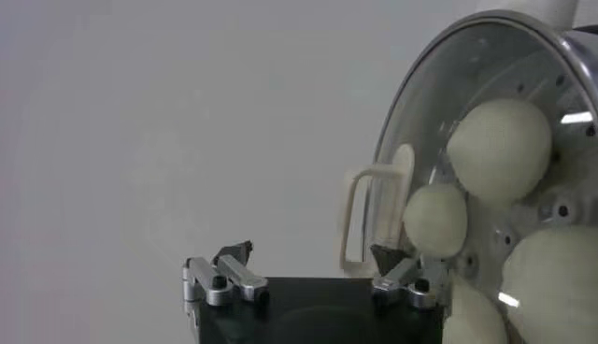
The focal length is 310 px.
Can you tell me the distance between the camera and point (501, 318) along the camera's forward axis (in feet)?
0.80

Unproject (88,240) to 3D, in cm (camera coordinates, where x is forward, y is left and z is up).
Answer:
(53.4, 37.3, -11.8)

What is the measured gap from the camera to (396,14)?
0.53 m

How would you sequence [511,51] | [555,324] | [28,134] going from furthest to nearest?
[28,134]
[511,51]
[555,324]

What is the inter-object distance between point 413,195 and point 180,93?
16.08 inches

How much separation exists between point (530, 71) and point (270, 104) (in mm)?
379

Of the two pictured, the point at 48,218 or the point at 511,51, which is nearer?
the point at 511,51

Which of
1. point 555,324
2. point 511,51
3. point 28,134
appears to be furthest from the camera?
point 28,134

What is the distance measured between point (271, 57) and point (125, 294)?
0.50 metres

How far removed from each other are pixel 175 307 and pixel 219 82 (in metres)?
0.41

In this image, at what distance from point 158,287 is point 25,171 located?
0.972 ft

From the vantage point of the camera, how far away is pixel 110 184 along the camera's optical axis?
0.53 metres

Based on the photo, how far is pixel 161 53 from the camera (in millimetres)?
509

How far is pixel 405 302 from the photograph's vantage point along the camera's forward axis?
0.15 meters

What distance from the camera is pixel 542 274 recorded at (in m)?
0.16

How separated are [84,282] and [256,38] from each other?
526 millimetres

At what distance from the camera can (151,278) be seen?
55.3 centimetres

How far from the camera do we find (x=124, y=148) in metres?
0.52

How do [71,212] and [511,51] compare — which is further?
[71,212]

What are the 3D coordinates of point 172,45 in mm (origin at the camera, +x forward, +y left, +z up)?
(509, 214, 213)

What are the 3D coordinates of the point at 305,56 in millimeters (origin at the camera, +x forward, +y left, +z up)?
(529, -8, 201)

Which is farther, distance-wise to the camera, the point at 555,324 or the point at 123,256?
the point at 123,256

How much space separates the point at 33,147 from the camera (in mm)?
508
